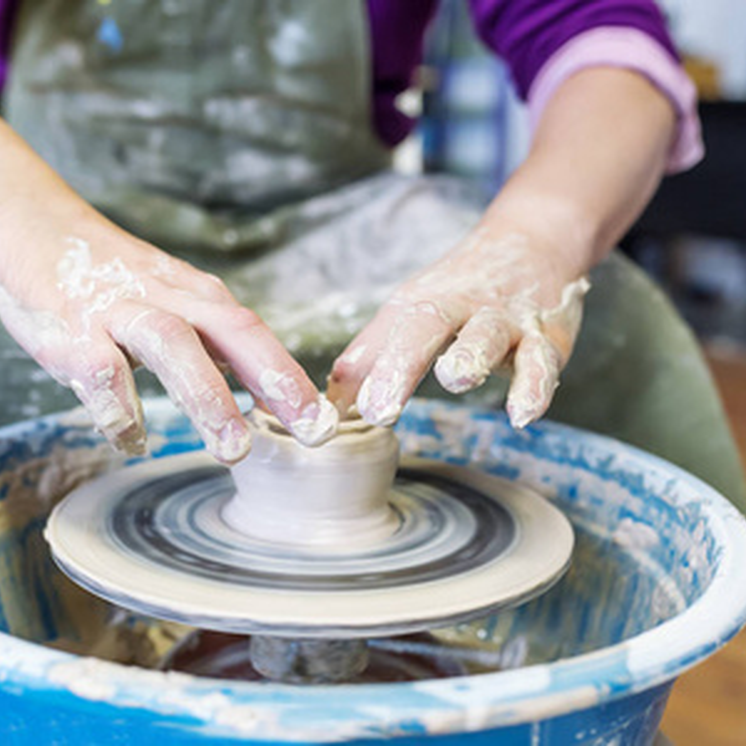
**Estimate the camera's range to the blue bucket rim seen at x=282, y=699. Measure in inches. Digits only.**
32

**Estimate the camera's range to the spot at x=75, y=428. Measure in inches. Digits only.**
49

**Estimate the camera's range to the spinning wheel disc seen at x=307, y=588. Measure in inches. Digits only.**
40

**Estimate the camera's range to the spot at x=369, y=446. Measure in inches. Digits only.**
43

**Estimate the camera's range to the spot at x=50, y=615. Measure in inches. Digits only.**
49

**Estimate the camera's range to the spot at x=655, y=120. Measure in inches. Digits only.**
55

